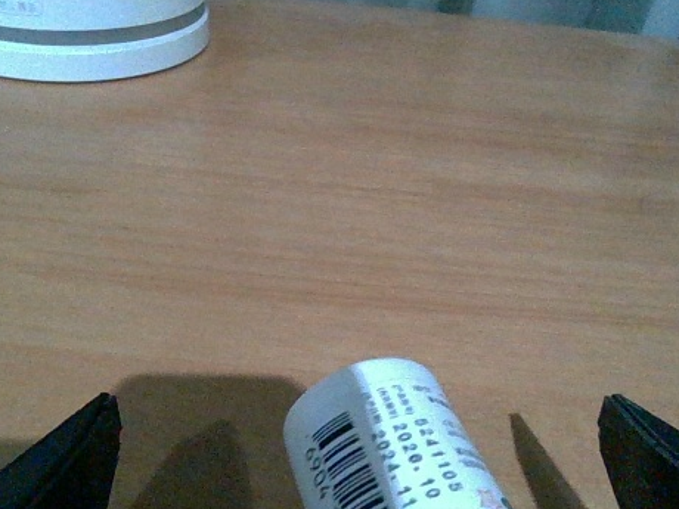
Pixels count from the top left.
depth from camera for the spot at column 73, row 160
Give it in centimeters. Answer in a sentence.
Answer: The spot at column 73, row 160 lies at roughly 20.0 centimeters from the camera.
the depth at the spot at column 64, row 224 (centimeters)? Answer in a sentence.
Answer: Looking through the camera, the spot at column 64, row 224 is about 16.8 centimeters away.
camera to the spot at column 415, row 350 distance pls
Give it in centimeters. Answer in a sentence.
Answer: The z-distance from the camera to the spot at column 415, row 350 is 14.5 centimeters.
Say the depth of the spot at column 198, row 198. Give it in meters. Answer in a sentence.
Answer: In camera coordinates, the spot at column 198, row 198 has a depth of 0.189 meters.
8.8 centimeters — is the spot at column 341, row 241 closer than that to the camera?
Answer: No.
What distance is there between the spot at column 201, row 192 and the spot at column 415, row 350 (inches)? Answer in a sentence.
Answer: Between the spot at column 201, row 192 and the spot at column 415, row 350, the distance is 3.5 inches.
